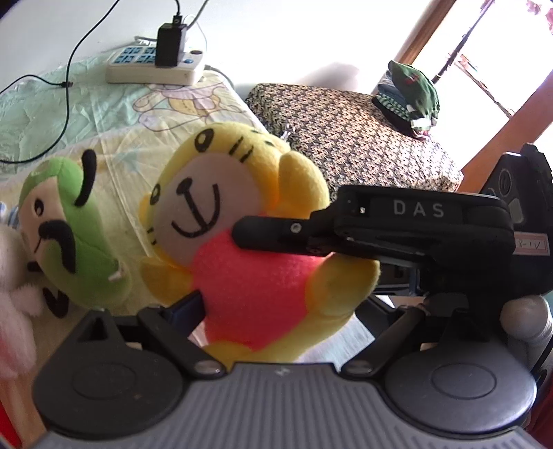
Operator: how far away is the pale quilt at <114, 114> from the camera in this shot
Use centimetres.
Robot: 26.2 cm.
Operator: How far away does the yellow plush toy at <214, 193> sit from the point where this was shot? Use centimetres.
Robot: 13.0 cm.
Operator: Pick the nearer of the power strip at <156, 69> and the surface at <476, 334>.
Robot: The surface at <476, 334>.
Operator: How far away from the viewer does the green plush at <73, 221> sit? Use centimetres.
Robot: 12.8 cm.
